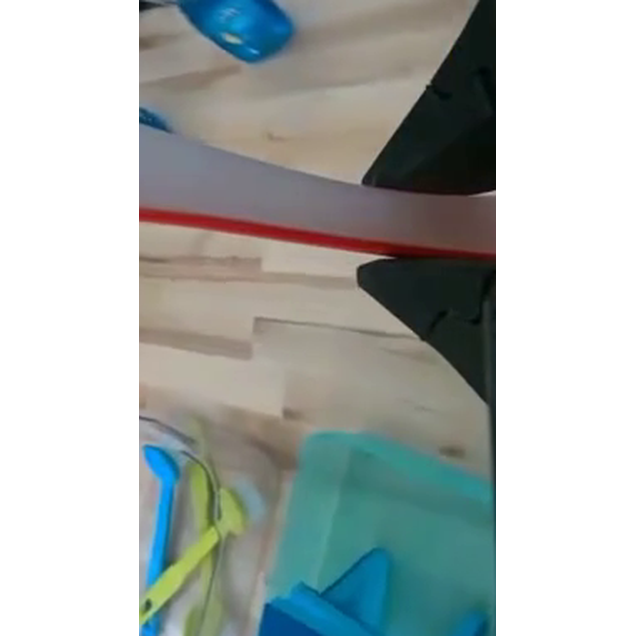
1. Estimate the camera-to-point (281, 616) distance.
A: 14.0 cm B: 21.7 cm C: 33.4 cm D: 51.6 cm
C: 33.4 cm
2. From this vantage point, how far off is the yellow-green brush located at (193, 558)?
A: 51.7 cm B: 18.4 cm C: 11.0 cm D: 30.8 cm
A: 51.7 cm
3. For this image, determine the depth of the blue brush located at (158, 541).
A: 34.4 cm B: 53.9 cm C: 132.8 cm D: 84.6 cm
B: 53.9 cm
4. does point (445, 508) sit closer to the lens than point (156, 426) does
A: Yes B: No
A: Yes
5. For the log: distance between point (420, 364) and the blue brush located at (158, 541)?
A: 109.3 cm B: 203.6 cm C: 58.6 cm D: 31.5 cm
D: 31.5 cm
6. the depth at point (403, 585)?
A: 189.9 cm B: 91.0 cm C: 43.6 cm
C: 43.6 cm
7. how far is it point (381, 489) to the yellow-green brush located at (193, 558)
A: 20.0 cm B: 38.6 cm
A: 20.0 cm
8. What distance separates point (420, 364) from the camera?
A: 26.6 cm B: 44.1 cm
B: 44.1 cm
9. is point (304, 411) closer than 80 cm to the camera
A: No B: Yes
B: Yes
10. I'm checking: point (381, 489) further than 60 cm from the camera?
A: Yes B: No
B: No
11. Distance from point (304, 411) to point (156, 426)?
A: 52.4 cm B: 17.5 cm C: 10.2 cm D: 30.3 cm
B: 17.5 cm
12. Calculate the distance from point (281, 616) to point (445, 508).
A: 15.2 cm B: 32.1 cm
A: 15.2 cm
